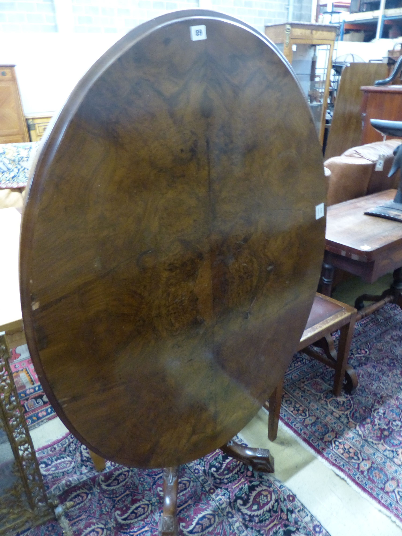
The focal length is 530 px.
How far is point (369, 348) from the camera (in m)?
2.07
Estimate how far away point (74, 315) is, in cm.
101.2
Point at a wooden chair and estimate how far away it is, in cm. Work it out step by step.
Position in the image: (323, 339)
Opposite edges: (274, 440), (346, 304)
Size in pixels = √((346 − 274)² + (440 − 304)²) = 154 px
True size ≈ 50.2 cm
Distance = focal length × true size ÷ size in pixels = 530 × 50.2 ÷ 154 = 172.8 cm
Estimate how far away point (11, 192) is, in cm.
268.7
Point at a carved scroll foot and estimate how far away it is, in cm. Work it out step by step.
Position in the image: (250, 456)
Opposite edges: (223, 445), (273, 466)
Size in pixels = √((273 − 223)² + (466 − 445)²) = 54 px
True size ≈ 15.9 cm
Distance = focal length × true size ÷ size in pixels = 530 × 15.9 ÷ 54 = 156.1 cm
